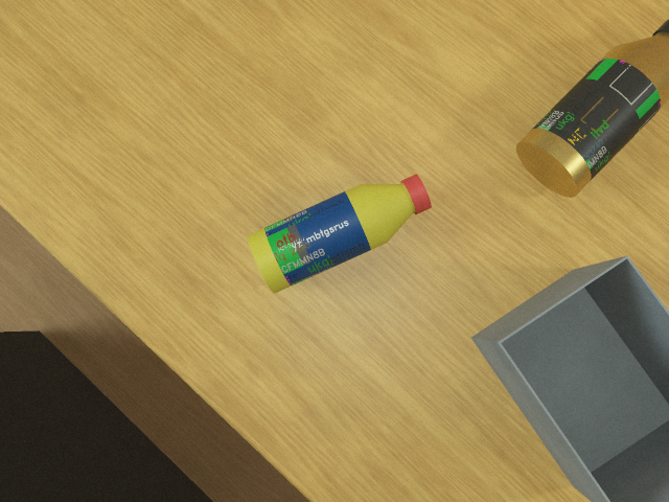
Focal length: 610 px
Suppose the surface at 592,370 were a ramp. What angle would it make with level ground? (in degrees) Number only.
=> 0
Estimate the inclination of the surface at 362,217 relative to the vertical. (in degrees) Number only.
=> 84
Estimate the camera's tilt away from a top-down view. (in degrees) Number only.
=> 7
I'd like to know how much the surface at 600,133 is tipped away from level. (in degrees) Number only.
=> 17
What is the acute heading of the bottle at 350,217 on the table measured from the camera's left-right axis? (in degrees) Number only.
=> 24
